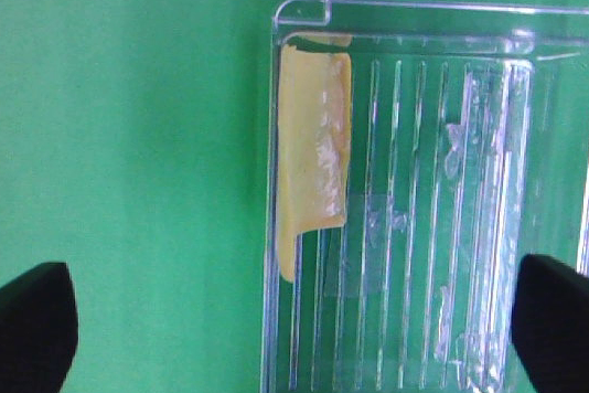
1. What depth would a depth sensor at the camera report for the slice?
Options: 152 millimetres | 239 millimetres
239 millimetres
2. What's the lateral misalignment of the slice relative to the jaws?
11 millimetres right
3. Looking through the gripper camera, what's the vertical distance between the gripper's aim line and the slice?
18 millimetres up
